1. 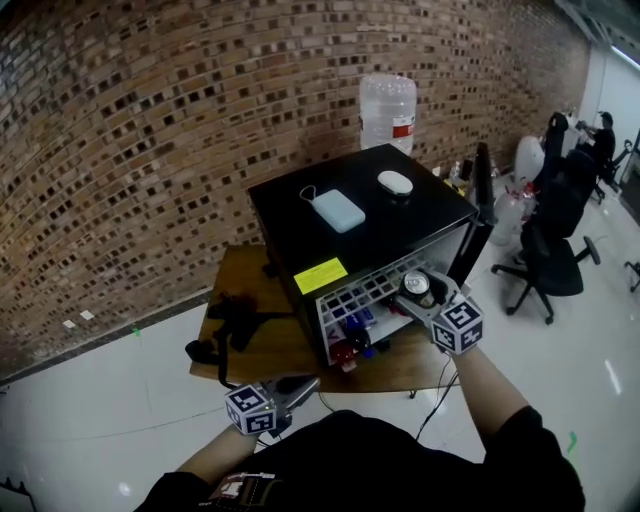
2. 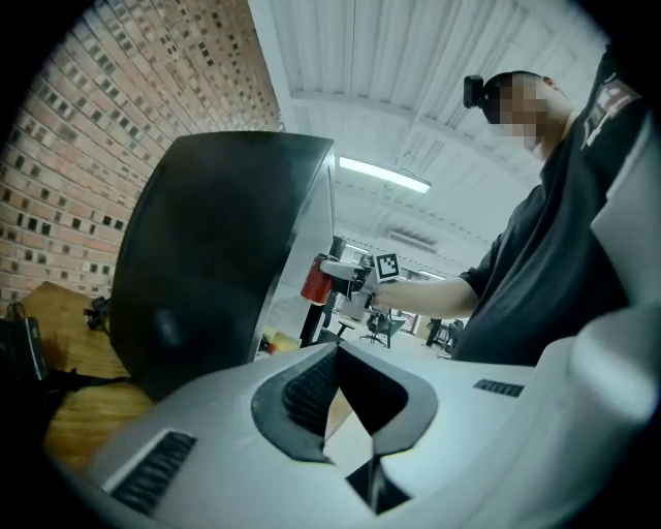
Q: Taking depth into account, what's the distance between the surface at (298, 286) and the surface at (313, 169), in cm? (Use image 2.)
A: about 43.7 cm
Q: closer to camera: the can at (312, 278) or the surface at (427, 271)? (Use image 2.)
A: the can at (312, 278)
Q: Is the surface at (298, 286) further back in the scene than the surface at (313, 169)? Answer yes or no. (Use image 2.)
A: yes
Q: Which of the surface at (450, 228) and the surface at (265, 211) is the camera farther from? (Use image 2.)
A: the surface at (450, 228)
